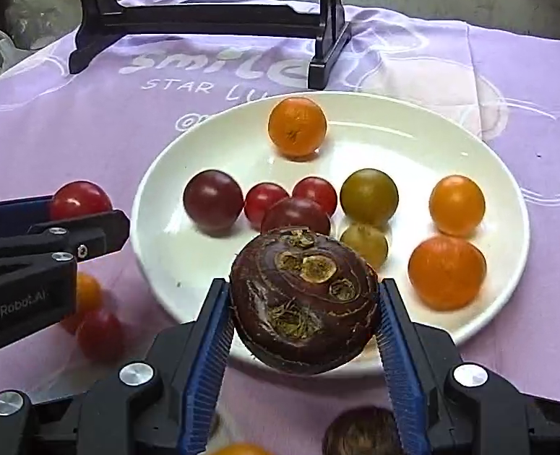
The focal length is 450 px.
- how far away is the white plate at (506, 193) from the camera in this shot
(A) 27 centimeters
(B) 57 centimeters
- A
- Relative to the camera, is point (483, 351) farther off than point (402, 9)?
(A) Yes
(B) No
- B
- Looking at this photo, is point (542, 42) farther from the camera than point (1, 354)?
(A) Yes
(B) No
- A
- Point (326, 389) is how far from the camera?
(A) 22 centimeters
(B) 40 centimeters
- A
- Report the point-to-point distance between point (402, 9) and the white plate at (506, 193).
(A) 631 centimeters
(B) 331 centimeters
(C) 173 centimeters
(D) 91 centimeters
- D
